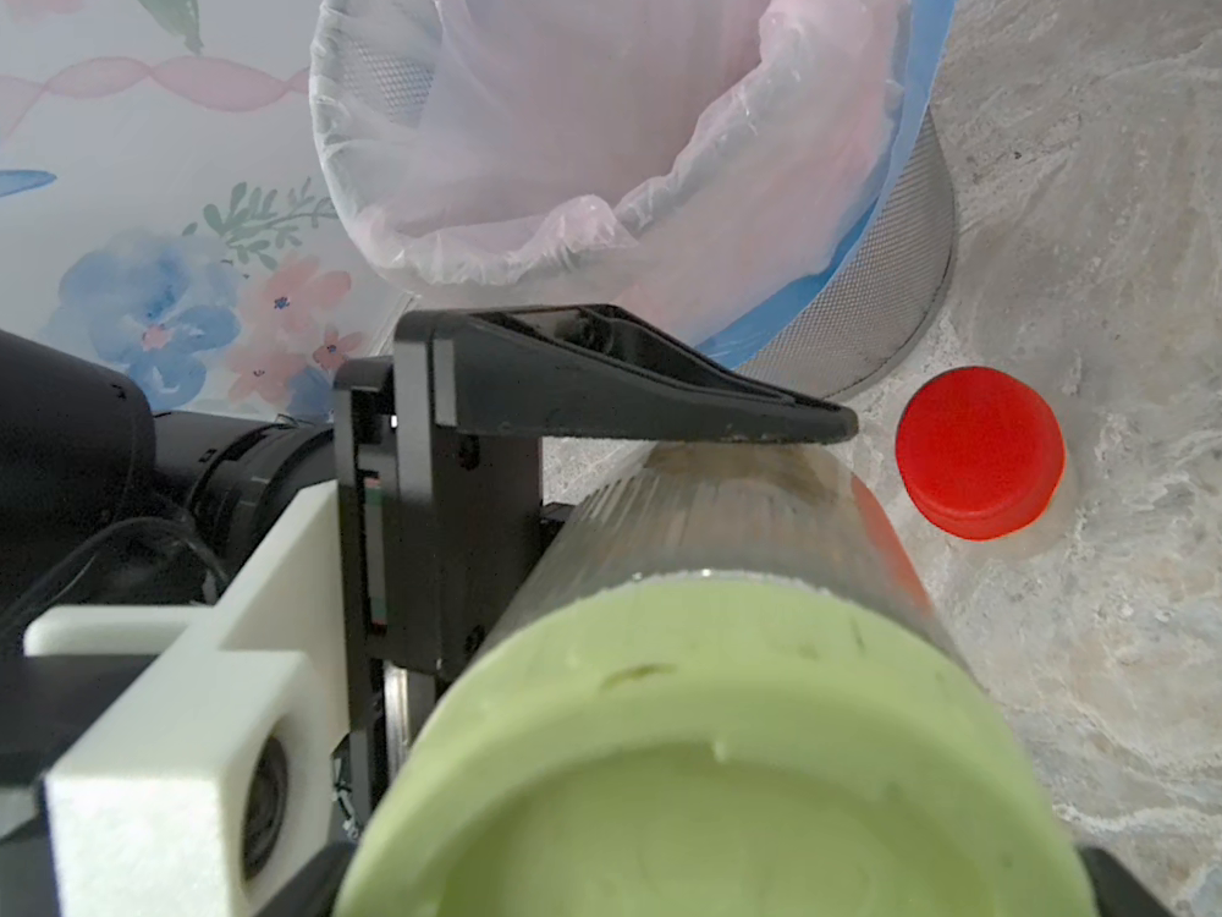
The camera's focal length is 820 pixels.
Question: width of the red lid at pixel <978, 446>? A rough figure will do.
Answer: 71 mm

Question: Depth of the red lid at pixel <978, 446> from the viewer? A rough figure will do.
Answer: 359 mm

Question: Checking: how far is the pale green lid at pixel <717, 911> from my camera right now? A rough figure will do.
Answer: 81 mm

